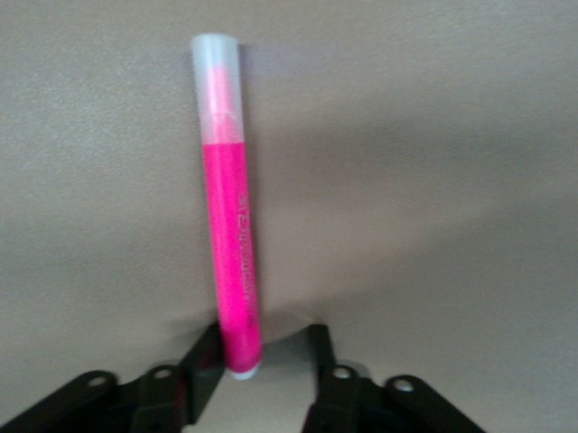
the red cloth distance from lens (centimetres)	Red cloth not visible.
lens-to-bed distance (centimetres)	Not in this picture.
the spot at (447, 50) to the magenta pen located at (230, 244) dist (centimetres)	11
